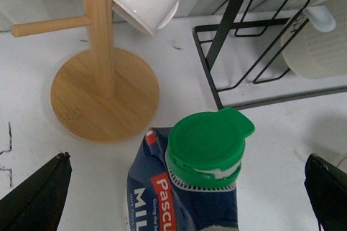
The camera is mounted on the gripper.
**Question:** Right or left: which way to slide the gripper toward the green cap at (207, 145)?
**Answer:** right

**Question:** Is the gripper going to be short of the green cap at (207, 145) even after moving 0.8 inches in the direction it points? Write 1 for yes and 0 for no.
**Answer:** 0

